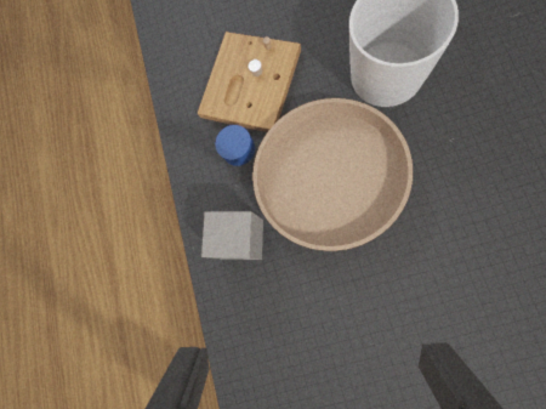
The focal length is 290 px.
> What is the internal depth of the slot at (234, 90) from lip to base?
0.5 centimetres.
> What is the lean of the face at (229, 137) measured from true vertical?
90°.
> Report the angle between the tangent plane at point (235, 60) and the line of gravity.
90°.
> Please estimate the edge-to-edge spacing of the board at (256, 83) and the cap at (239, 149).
0.7 centimetres.
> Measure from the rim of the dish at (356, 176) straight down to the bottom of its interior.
1.8 centimetres.
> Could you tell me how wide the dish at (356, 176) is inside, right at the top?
13.3 centimetres.
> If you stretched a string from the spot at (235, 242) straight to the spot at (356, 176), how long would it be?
12.7 centimetres.
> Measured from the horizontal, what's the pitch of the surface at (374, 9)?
86°.
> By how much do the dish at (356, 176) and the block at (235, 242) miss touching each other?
0.6 centimetres.
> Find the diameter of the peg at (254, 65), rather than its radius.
1.2 centimetres.
